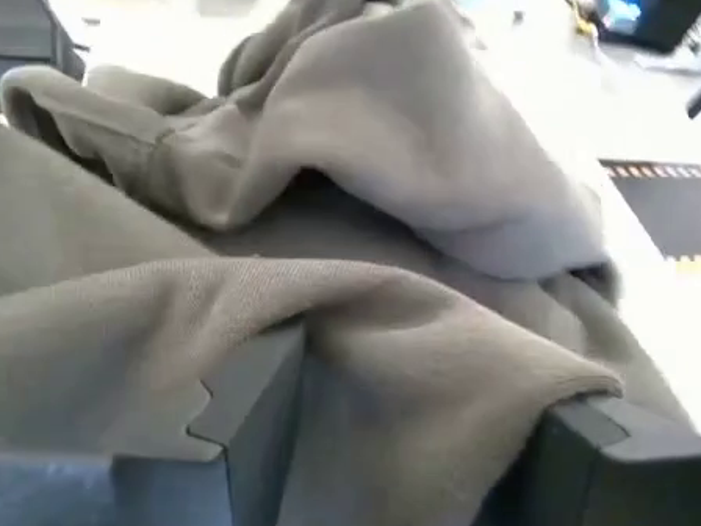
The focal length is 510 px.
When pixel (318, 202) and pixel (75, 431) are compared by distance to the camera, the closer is pixel (75, 431).
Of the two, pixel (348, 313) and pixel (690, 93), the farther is pixel (690, 93).
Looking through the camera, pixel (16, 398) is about 0.099 metres away.
